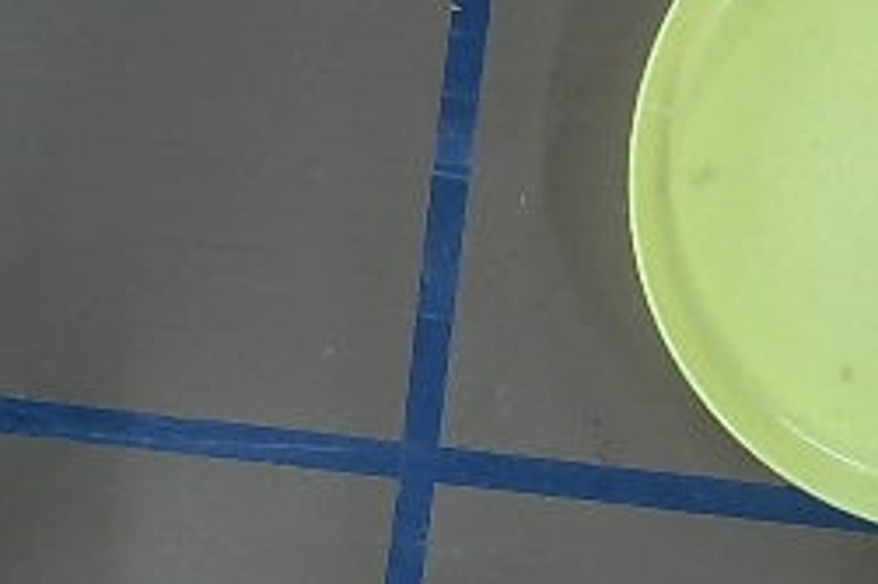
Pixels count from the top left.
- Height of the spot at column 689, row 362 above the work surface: 1.7 cm.
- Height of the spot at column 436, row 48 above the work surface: 0.0 cm.
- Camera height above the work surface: 43.4 cm.
